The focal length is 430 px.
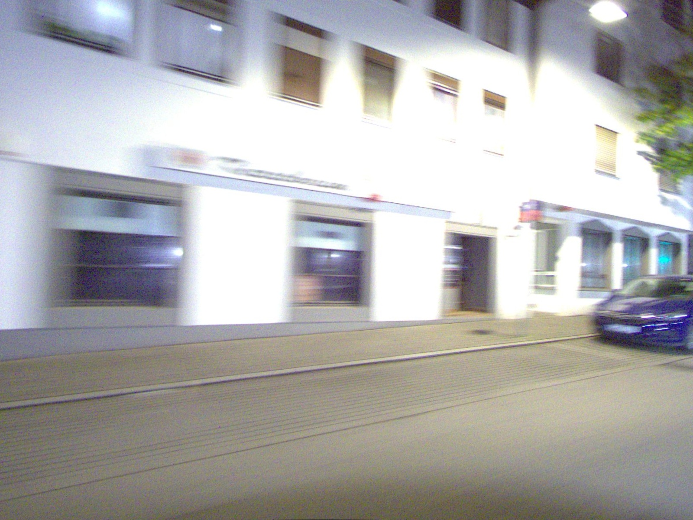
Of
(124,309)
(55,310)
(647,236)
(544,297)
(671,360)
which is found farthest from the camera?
(647,236)

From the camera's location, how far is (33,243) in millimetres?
6124

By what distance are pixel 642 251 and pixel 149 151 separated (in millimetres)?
16875

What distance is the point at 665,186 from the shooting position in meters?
15.9

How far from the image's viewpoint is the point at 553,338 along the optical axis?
9.20m

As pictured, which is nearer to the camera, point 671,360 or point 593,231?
point 671,360

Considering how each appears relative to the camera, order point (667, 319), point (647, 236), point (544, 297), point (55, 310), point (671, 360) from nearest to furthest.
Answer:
point (55, 310) → point (671, 360) → point (667, 319) → point (544, 297) → point (647, 236)

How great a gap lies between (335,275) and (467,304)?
15.4ft

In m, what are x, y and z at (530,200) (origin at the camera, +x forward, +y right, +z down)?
(11.57, 4.88, -1.51)

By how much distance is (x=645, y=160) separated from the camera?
49.3ft

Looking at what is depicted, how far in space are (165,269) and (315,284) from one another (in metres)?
3.05

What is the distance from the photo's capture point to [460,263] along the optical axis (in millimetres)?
12059

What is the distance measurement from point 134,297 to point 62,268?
1.15 m

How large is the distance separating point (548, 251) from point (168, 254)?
1184 cm

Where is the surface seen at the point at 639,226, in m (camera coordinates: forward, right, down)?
(15.93, 10.57, -1.15)

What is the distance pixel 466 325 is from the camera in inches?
394

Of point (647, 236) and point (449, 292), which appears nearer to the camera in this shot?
point (449, 292)

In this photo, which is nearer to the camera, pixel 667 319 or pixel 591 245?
pixel 667 319

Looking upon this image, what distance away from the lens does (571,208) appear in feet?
44.5

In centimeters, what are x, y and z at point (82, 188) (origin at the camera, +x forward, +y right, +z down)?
(660, -419, -109)

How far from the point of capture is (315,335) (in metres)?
8.26

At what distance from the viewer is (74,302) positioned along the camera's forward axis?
6542mm

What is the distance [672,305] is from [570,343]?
2.00 metres
